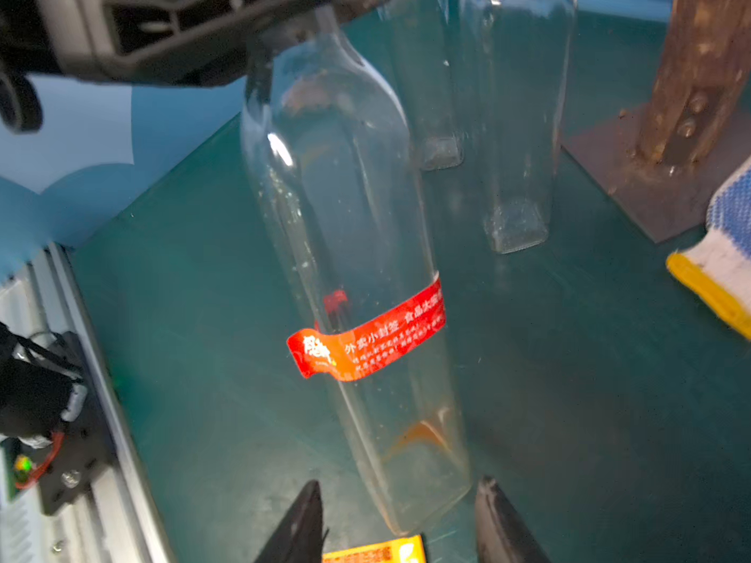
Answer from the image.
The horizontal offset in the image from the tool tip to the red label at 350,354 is 18 millimeters left.
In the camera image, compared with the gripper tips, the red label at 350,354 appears higher.
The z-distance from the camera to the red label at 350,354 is 144 millimeters.
